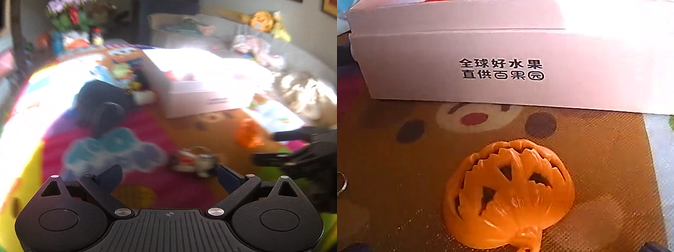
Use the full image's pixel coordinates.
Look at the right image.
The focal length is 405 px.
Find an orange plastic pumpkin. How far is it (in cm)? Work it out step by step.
Position in the image: (509, 194)
Endpoints: (471, 248), (543, 146)
Size in pixels = sqrt((543 - 471)^2 + (248 - 146)^2) = 125 px
Physical size ≈ 5.1 cm
Distance = focal length * physical size / size in pixels = 405 * 5.1 / 125 = 16.5 cm
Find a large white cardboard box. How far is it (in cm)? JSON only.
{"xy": [520, 45], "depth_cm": 21.4}
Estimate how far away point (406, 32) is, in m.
0.230
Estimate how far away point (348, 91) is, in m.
0.293
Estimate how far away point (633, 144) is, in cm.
20.6
